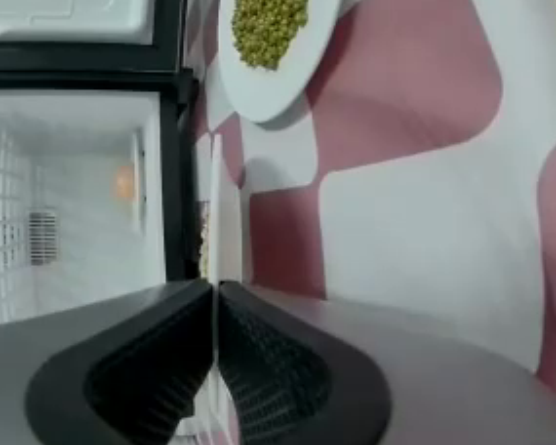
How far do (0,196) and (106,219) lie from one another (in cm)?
18.9

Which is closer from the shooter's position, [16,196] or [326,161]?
[326,161]

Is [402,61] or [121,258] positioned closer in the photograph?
[402,61]

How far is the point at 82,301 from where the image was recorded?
1.492ft

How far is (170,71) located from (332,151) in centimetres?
23.0

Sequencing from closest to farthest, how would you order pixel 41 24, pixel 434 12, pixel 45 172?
1. pixel 434 12
2. pixel 41 24
3. pixel 45 172

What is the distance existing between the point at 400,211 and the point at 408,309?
35 millimetres

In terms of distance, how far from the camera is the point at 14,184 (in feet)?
1.115

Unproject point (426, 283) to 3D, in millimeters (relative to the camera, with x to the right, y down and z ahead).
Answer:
(50, 22, 101)

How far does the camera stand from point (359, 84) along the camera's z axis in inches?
4.35

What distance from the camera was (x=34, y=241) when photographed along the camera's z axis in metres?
0.410

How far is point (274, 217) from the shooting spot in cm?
18.7

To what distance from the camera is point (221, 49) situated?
20.6cm

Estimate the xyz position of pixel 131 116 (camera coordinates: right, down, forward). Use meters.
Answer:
(-0.194, -0.137, 0.344)

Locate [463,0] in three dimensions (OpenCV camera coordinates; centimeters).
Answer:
(5.9, -6.0, 6.7)

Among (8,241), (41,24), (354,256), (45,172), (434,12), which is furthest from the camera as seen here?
(45,172)

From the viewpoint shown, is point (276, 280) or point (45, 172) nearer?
point (276, 280)

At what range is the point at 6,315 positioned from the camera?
314 mm

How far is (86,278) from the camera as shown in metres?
0.457

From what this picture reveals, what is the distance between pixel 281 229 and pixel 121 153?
1.363 feet

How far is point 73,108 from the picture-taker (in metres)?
0.288

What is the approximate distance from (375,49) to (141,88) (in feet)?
0.968

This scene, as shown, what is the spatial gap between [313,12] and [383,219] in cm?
9.8
